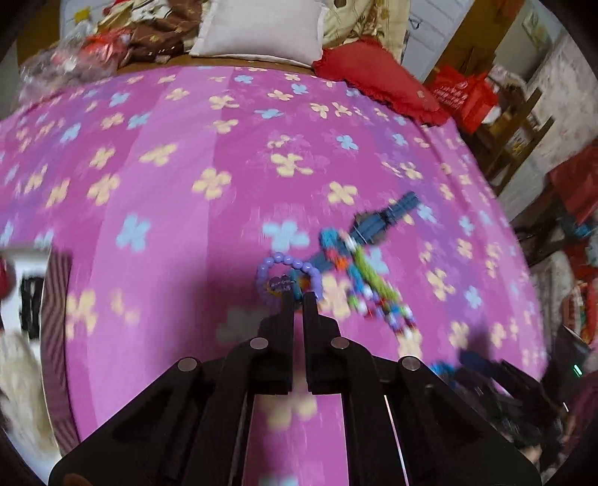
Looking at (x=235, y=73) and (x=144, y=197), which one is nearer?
(x=144, y=197)

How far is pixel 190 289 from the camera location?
17.1 centimetres

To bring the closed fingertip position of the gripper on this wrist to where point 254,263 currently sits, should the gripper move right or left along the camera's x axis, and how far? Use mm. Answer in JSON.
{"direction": "left", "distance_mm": 36}

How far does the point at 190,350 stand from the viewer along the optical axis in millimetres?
149

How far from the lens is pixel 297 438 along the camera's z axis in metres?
0.14

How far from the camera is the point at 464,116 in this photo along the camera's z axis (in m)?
0.71

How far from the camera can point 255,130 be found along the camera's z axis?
0.28 meters

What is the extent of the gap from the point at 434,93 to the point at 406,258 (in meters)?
1.16

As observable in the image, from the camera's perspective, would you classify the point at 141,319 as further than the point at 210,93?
No

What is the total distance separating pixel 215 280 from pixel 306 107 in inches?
12.84

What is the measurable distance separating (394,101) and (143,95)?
0.57 meters

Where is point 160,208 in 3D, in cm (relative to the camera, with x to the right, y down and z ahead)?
(-13.1, -3.5, 19.5)

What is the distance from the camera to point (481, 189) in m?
0.45

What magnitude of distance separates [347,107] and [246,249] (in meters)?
0.37

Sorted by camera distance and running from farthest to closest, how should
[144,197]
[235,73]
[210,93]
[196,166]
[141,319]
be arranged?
[235,73] > [210,93] > [196,166] > [144,197] > [141,319]

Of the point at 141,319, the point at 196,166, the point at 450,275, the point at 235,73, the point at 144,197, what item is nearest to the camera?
the point at 141,319

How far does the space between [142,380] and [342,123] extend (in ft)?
1.42

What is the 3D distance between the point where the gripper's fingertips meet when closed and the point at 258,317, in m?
0.06

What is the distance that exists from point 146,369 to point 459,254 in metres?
0.40

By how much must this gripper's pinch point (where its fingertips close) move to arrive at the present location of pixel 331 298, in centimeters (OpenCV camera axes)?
(3.2, 1.4, 7.1)

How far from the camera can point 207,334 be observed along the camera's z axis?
0.16 meters

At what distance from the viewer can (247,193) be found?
0.754ft

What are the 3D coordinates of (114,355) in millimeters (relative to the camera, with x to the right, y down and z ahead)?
(-144, 88, 125)

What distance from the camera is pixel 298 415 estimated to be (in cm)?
14.6

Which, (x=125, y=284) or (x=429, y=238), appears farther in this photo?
(x=429, y=238)

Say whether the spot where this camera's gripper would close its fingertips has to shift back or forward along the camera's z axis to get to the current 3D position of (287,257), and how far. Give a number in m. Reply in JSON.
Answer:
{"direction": "forward", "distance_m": 0.053}

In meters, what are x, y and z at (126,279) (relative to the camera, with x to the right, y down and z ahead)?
(-0.144, 0.030, 0.156)
